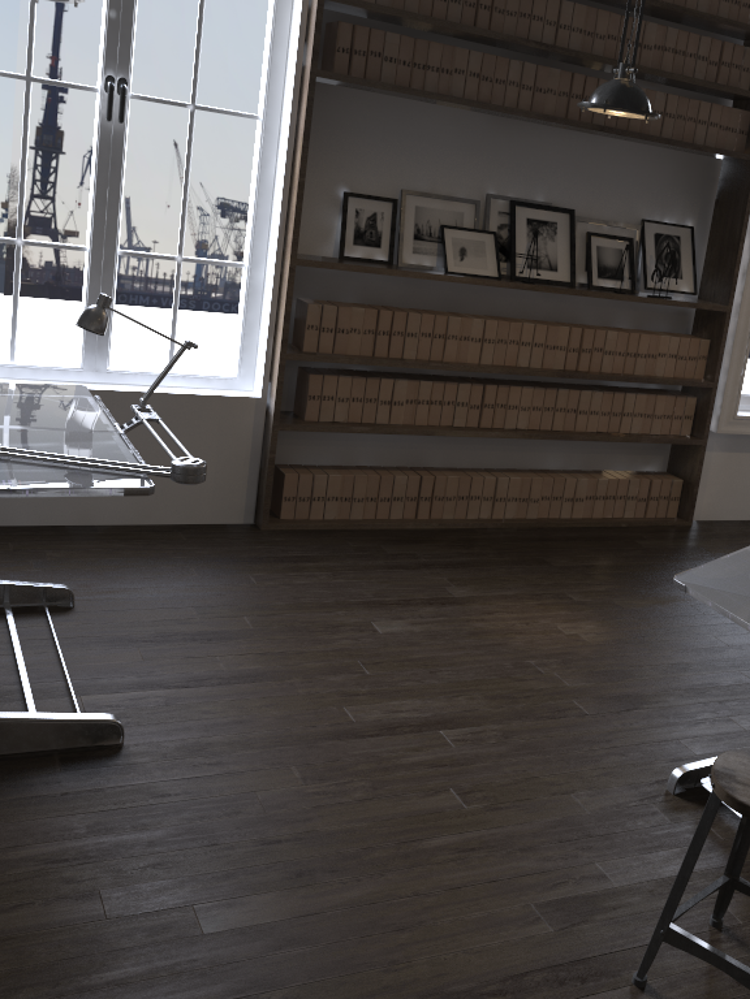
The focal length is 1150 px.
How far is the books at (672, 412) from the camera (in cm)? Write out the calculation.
Edge pixels: (676, 395), (673, 434)
Actual span ≈ 21.7 cm
Apparent span = √((676 − 673)² + (434 − 395)²) = 39 px
Distance = focal length × actual span ÷ apparent span = 1150 × 21.7 ÷ 39 = 639.9 cm
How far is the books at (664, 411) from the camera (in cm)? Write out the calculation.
Edge pixels: (666, 394), (659, 434)
Actual span ≈ 22.6 cm
Apparent span = √((666 − 659)² + (434 − 394)²) = 41 px
Distance = focal length × actual span ÷ apparent span = 1150 × 22.6 ÷ 41 = 633.9 cm
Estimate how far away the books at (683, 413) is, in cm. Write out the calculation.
Edge pixels: (686, 395), (678, 435)
Actual span ≈ 23.2 cm
Apparent span = √((686 − 678)² + (435 − 395)²) = 41 px
Distance = focal length × actual span ÷ apparent span = 1150 × 23.2 ÷ 41 = 650.7 cm
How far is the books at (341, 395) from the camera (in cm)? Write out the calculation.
Edge pixels: (339, 374), (339, 422)
Actual span ≈ 22.8 cm
Apparent span = 422 − 374 = 48 px
Distance = focal length × actual span ÷ apparent span = 1150 × 22.8 ÷ 48 = 546.2 cm
